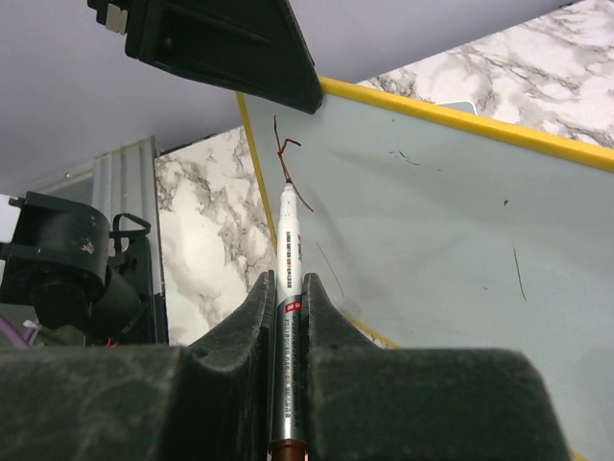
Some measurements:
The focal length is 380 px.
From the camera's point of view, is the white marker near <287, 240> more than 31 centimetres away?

no

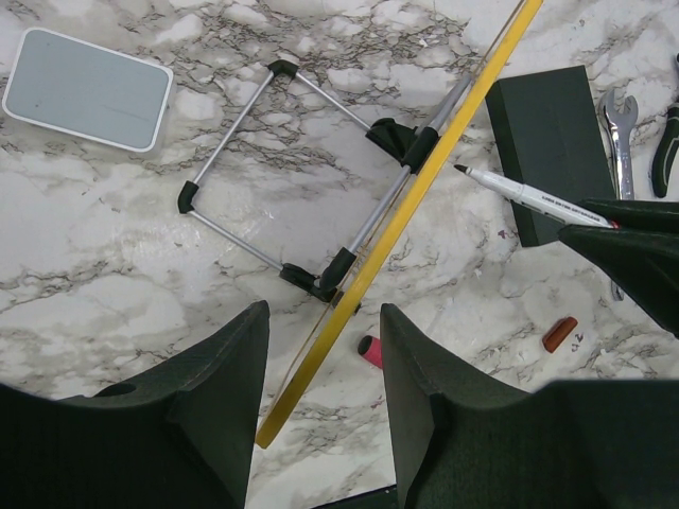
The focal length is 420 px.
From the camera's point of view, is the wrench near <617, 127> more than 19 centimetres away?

yes

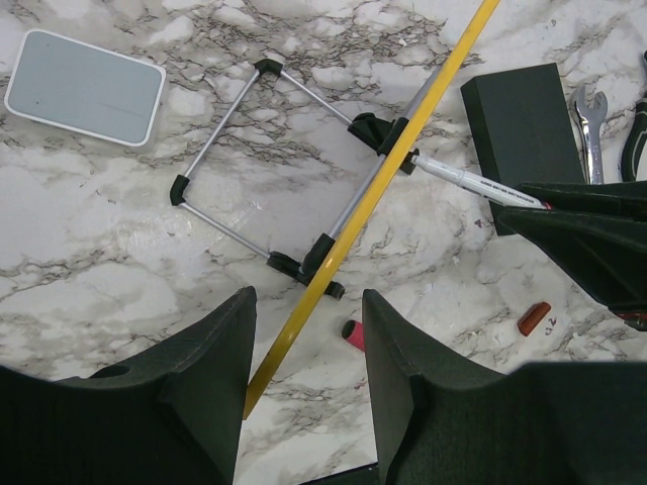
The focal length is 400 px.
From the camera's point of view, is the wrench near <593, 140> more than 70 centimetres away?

no

